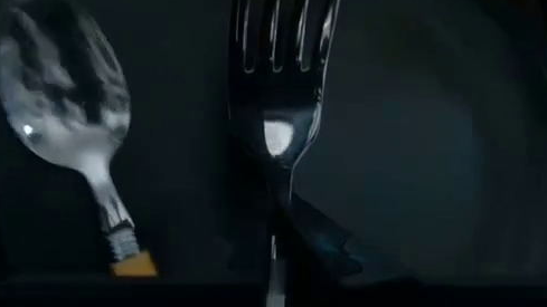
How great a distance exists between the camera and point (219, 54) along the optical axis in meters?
0.167

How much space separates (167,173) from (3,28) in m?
0.080

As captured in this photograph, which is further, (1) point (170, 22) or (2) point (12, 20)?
(1) point (170, 22)

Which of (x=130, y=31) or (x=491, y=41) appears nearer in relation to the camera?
(x=130, y=31)

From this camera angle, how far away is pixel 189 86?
0.158m

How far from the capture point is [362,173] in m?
0.206

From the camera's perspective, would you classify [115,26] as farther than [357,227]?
No

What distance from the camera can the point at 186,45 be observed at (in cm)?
16.1

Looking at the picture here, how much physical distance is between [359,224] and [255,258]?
0.143m

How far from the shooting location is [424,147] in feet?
0.781

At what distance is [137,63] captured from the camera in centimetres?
14.8

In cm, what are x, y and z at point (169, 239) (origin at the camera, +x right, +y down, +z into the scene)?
(-4.2, 3.5, 14.4)

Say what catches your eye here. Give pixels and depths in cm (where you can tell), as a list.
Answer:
- spoon (66,92): 12.8 cm
- fork (275,98)

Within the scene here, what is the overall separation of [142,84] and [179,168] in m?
0.039

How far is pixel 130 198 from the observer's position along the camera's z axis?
139mm

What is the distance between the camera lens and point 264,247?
0.234 feet

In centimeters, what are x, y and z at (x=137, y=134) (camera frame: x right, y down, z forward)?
(-5.6, -0.8, 14.4)

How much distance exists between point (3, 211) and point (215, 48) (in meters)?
0.108
